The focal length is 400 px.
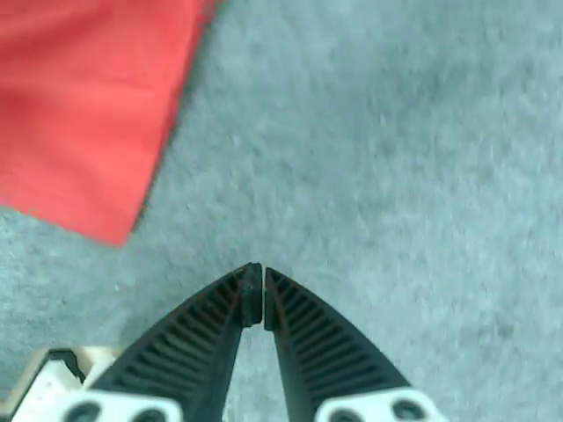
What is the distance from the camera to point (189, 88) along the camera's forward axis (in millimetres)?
233

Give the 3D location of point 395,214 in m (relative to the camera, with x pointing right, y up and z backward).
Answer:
(0.072, -0.002, -0.270)

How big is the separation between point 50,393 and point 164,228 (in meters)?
0.124

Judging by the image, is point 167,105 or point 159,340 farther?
point 167,105

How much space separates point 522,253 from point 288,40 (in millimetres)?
223

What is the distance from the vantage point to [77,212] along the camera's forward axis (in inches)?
9.46

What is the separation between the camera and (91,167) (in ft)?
0.773

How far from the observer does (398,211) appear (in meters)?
0.270

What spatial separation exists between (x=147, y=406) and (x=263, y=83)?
20.1 cm

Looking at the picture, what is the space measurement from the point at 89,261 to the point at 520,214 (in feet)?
0.959

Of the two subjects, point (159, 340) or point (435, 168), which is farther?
point (435, 168)

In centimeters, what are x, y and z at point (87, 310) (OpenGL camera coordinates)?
(-13.0, -6.4, -25.5)

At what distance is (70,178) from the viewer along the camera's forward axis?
0.772 ft

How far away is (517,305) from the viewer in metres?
0.301

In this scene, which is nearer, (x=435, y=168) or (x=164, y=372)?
(x=164, y=372)

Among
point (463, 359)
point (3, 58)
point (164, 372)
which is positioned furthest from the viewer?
point (463, 359)

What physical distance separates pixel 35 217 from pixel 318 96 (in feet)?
0.608

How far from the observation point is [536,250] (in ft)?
0.957

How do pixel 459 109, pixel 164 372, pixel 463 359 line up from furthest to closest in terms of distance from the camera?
pixel 463 359, pixel 459 109, pixel 164 372

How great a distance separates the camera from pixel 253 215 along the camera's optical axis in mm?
256

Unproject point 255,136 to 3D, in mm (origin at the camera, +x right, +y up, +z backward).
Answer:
(-21, 46, -245)

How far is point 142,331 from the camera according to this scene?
10.34 inches

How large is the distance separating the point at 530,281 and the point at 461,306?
0.056m
